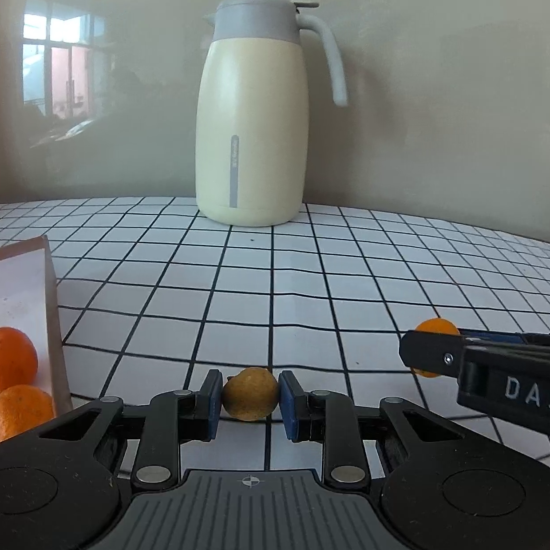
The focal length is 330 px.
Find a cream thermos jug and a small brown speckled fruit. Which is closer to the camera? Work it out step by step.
Cream thermos jug: pixel (252, 107), depth ≈ 30.0 cm
Small brown speckled fruit: pixel (250, 393), depth ≈ 13.2 cm
Compare the depths: 13.2 < 30.0
Answer: small brown speckled fruit
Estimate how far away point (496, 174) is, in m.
0.42
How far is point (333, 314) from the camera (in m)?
0.24
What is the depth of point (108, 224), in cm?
37.6
